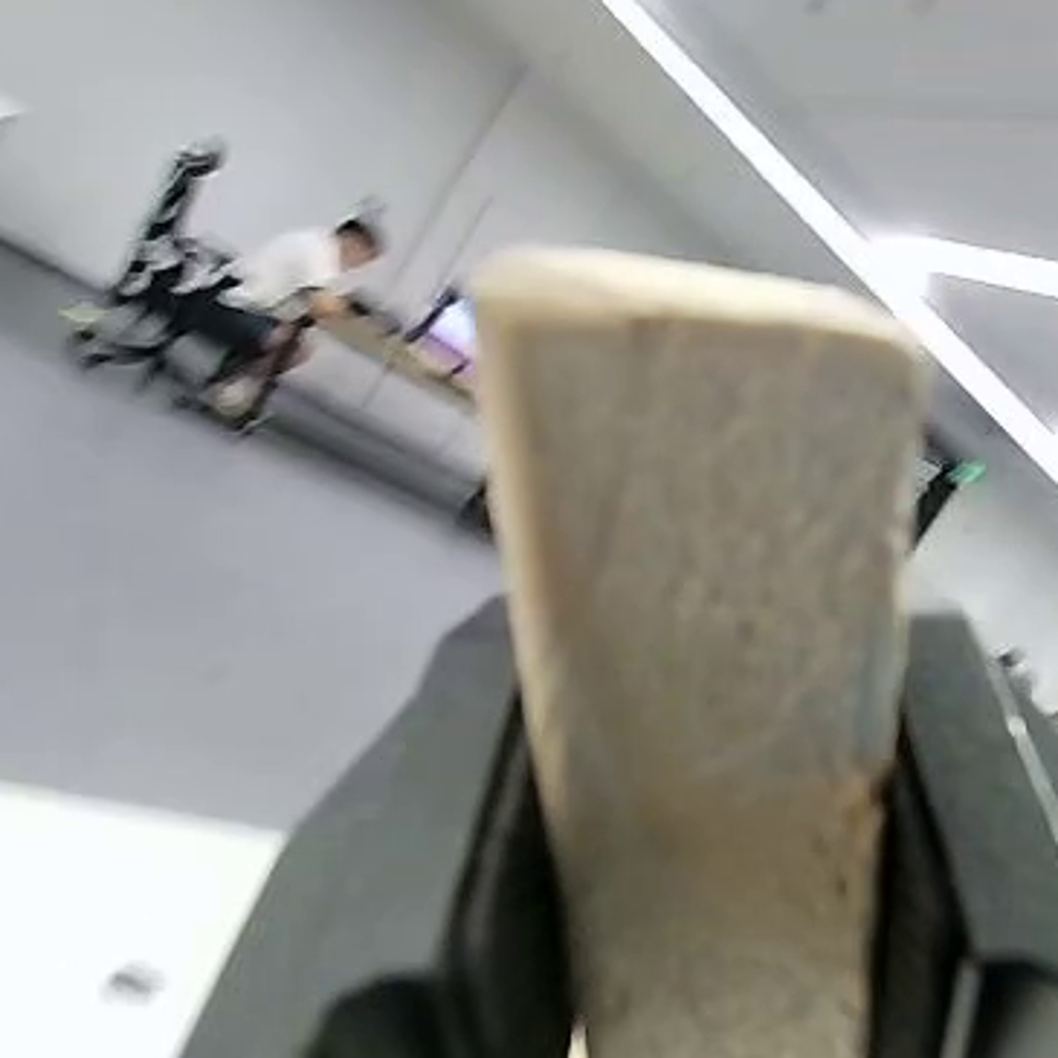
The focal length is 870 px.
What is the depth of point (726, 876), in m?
0.064
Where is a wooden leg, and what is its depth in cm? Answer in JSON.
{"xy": [702, 433], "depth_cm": 5.5}
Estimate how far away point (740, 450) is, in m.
0.056
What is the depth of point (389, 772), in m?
0.063
